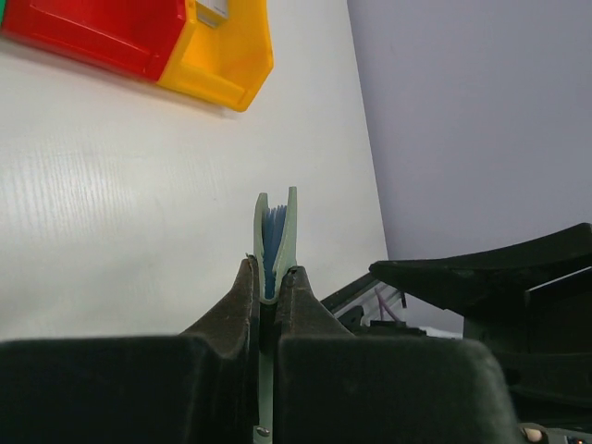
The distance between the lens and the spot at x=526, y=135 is 66.1 cm.
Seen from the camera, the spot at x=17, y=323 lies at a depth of 26.2 cm.
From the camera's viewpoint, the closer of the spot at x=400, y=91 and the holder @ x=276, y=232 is the holder @ x=276, y=232.
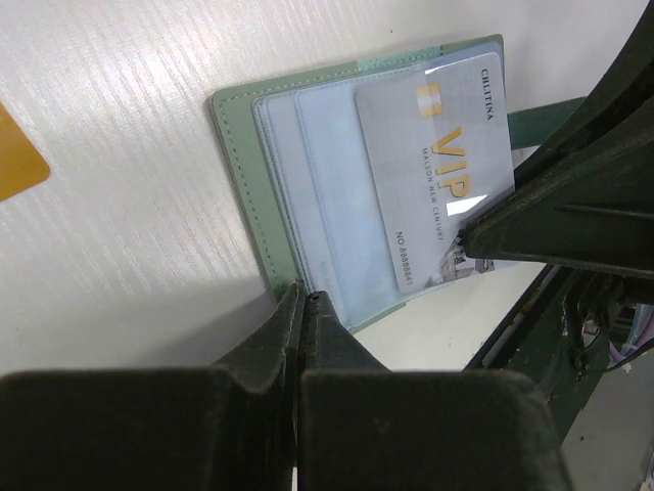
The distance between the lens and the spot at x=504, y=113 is 15.0 cm.
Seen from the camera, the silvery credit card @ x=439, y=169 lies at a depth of 15.6 cm.
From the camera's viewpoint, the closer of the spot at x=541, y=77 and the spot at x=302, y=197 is the spot at x=302, y=197.
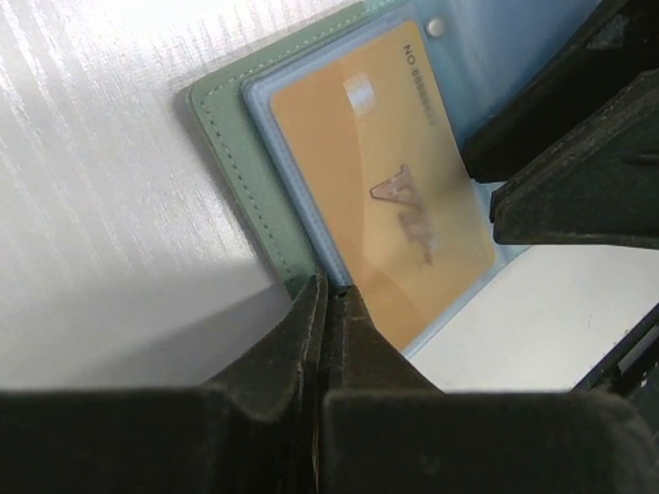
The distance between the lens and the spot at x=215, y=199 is 13.7 cm.
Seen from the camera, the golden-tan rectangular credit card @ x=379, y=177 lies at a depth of 15.0 cm.
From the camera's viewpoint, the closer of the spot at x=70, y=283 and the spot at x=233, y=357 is the spot at x=70, y=283.
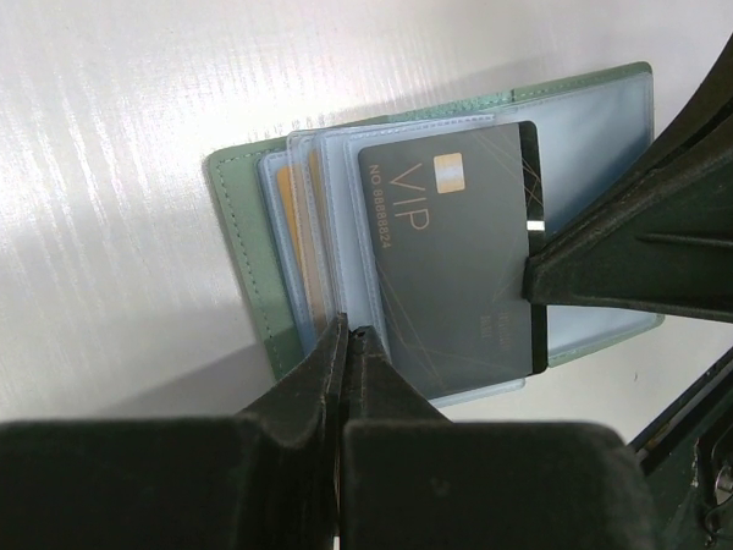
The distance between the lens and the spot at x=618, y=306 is 14.9 cm.
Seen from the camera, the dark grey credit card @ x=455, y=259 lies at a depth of 14.6 cm.
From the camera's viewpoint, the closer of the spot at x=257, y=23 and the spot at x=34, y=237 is the spot at x=34, y=237.
